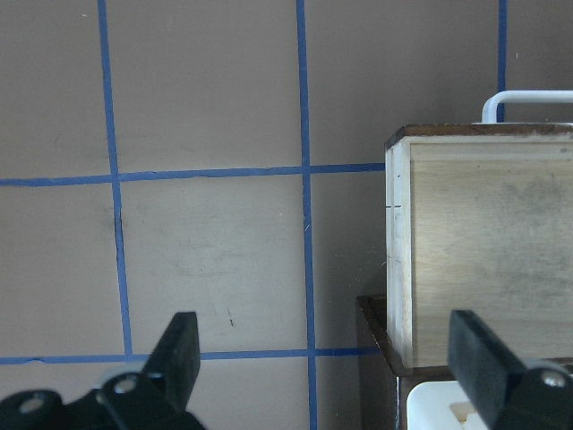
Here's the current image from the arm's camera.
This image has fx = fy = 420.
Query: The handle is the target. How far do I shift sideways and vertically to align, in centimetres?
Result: 18.2cm right and 9.7cm up
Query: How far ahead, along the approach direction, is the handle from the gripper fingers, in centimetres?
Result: 23.9cm
